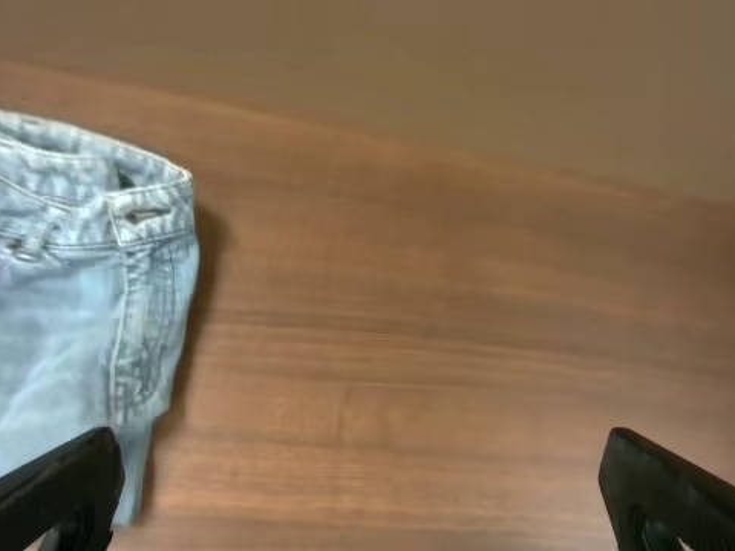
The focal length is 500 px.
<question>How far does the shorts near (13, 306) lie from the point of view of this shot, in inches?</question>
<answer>Approximately 13.3 inches</answer>
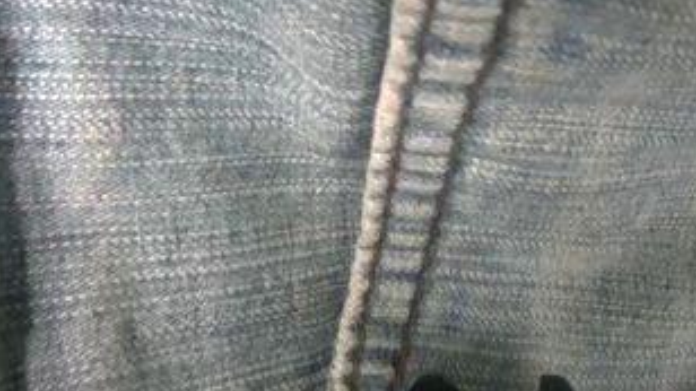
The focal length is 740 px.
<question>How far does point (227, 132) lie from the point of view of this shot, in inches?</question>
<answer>Approximately 4.5 inches</answer>
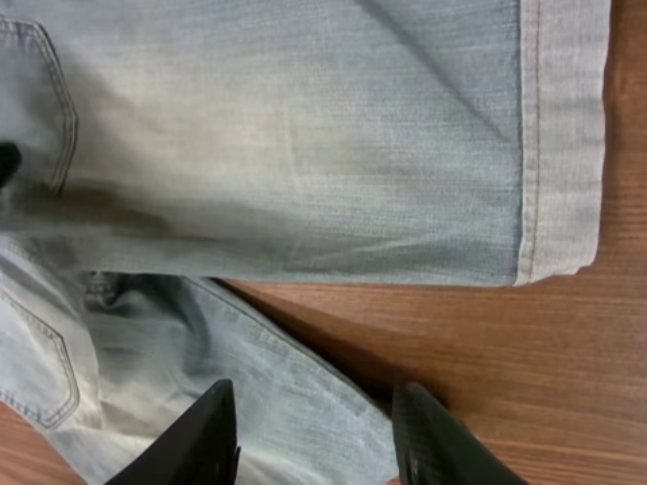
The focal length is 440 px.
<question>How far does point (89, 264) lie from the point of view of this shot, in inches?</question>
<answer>Approximately 13.4 inches</answer>
